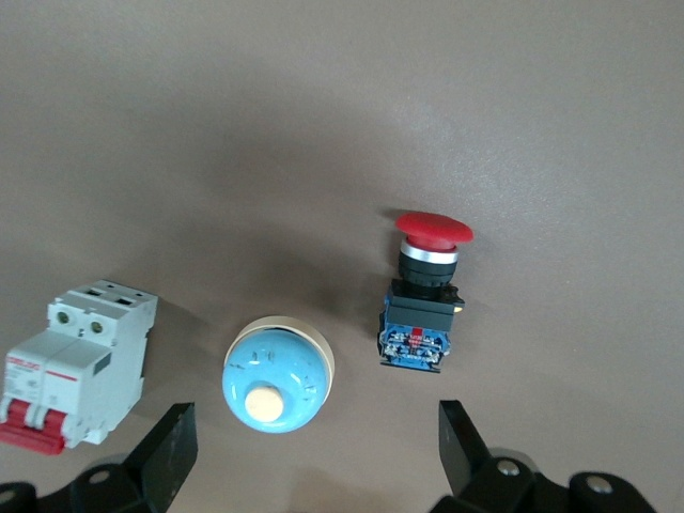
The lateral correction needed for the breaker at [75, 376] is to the left.
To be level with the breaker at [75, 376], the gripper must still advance 25 millimeters.
